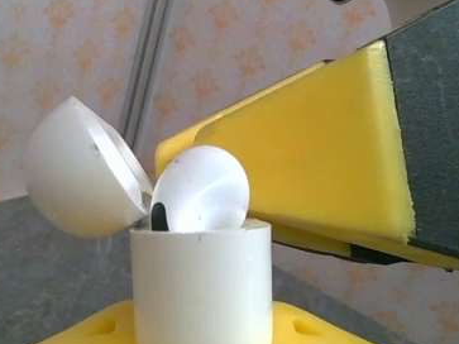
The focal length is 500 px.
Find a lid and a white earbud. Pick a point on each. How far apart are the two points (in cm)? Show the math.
Lid: pixel (72, 172), depth ≈ 9.0 cm
White earbud: pixel (202, 185), depth ≈ 7.5 cm
Gap across the image ≈ 2.3 cm
Depth gap = 9.0 − 7.5 = 1.5 cm
Straight-line distance = √(gap across the image² + depth gap²) = √(2.3² + 1.5²) = 2.7 cm
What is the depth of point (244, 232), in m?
0.071
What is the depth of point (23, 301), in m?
0.552
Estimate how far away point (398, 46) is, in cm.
8.7
